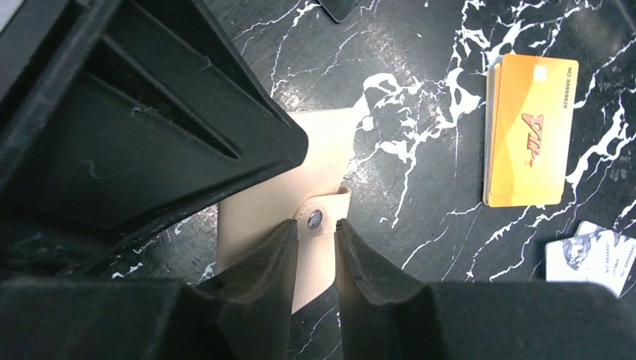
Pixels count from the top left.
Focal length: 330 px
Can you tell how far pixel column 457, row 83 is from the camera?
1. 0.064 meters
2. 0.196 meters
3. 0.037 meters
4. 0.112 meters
2
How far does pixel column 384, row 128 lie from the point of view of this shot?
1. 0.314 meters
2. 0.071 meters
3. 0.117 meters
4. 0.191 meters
4
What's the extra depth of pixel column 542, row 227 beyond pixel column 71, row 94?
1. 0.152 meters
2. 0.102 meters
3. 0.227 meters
1
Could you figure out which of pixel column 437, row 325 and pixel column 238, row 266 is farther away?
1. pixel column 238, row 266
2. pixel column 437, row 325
1
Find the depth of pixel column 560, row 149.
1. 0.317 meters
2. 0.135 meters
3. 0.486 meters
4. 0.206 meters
4
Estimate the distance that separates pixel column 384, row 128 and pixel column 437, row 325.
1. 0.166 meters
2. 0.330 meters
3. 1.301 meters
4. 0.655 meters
1
